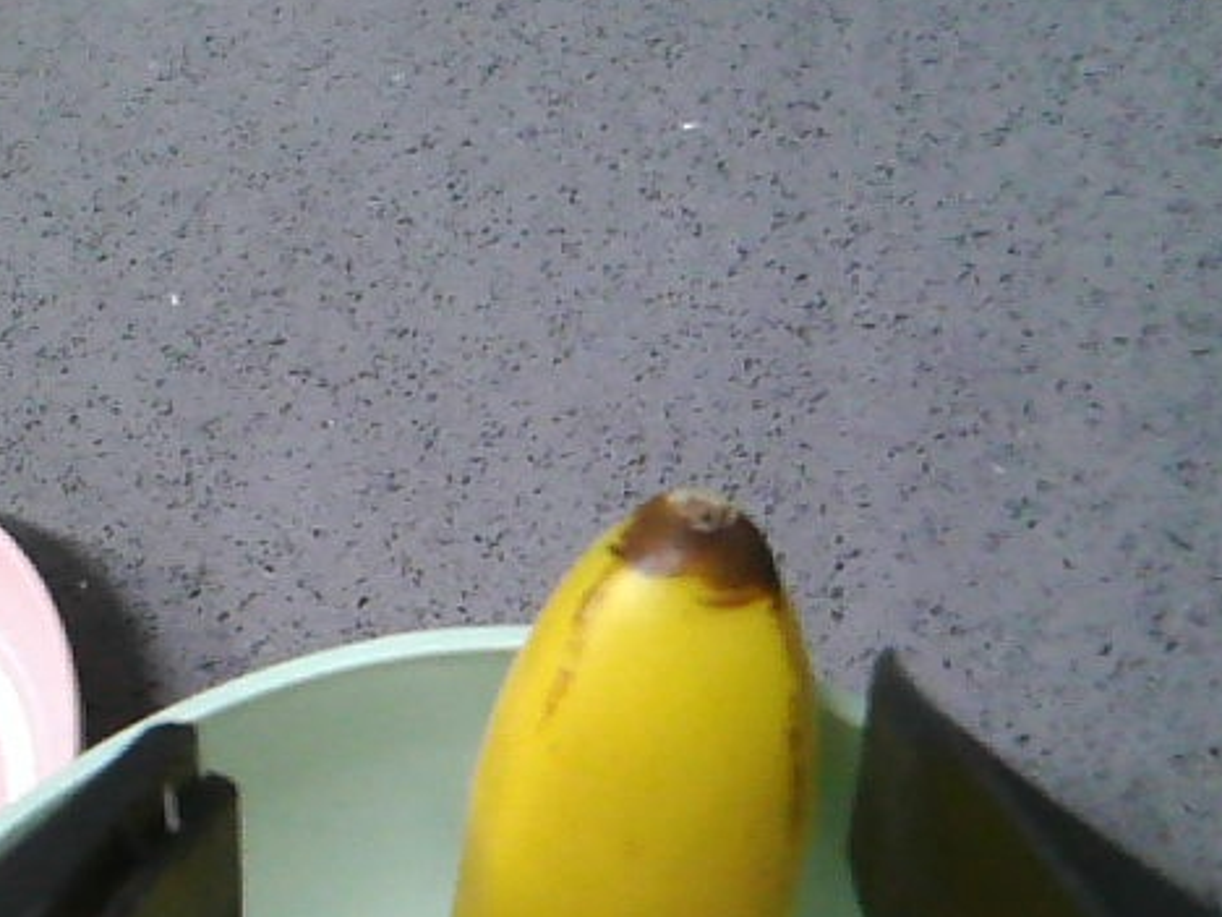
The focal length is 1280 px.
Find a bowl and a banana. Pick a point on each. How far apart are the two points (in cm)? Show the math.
Bowl: at (348, 745), depth ~ 18.2 cm
Banana: at (643, 782), depth ~ 12.7 cm
Difference across the image ~ 3.7 cm
Depth difference = 18.2 - 12.7 = 5.5 cm
Total distance = sqrt(difference across the image**2 + depth difference**2) = sqrt(3.7**2 + 5.5**2) = 6.6 cm
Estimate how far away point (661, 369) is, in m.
0.31
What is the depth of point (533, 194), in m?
0.36
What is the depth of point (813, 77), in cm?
35.9
